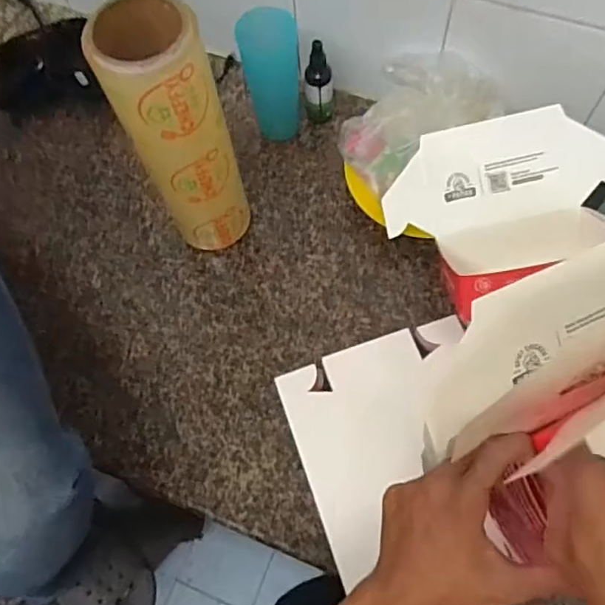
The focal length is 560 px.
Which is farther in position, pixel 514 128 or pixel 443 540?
pixel 514 128

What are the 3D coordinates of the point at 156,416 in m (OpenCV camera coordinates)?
(-0.173, 0.135, 0.665)

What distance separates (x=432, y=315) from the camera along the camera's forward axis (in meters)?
0.70

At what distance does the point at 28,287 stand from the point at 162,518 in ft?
2.65

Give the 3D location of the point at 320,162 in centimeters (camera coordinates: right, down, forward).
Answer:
(2.5, -19.5, 77.9)

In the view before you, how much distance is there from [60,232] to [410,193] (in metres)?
0.47

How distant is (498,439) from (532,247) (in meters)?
0.37

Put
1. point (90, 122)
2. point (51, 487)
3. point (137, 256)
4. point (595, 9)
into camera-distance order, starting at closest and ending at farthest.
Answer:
point (51, 487) < point (595, 9) < point (137, 256) < point (90, 122)

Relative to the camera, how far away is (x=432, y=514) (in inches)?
15.57

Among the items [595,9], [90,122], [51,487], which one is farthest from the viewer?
[90,122]

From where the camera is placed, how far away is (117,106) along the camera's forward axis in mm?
497

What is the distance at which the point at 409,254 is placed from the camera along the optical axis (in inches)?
28.51

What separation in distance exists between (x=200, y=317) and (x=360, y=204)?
0.25 m

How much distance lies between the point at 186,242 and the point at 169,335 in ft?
0.41

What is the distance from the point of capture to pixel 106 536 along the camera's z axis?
82.3 cm

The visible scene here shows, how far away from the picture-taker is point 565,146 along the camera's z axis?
0.65 m

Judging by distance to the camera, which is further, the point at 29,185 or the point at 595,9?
the point at 29,185

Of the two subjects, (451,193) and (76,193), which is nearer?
(451,193)

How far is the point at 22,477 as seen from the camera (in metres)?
0.44

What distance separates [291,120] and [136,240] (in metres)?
0.27

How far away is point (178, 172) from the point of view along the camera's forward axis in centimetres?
57.1

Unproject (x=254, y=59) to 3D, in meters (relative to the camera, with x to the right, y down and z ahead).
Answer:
(-0.059, -0.302, 0.697)

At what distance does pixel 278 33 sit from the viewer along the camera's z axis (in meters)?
0.69
